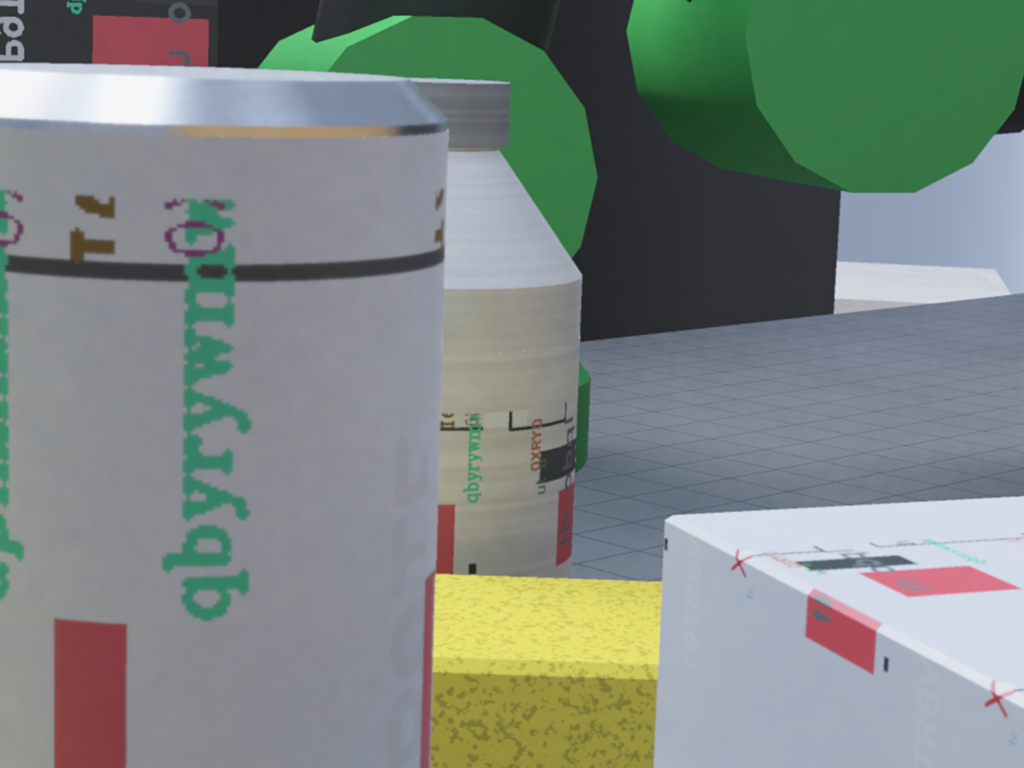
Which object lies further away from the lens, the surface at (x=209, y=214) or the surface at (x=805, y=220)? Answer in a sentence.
Between the surface at (x=209, y=214) and the surface at (x=805, y=220), the greater distance from the camera belongs to the surface at (x=805, y=220).
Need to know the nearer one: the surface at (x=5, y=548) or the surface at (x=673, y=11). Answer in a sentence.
From the camera's viewpoint, the closer of the surface at (x=5, y=548) and the surface at (x=673, y=11) is the surface at (x=5, y=548).
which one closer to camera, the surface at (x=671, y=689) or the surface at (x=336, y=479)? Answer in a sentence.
Comparing the surface at (x=671, y=689) with the surface at (x=336, y=479), the nearer to the camera is the surface at (x=336, y=479).
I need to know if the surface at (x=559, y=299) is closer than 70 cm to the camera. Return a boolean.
True
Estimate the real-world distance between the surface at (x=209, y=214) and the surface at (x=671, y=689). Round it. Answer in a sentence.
distance from the surface at (x=209, y=214) to the surface at (x=671, y=689) is roughly 12 cm
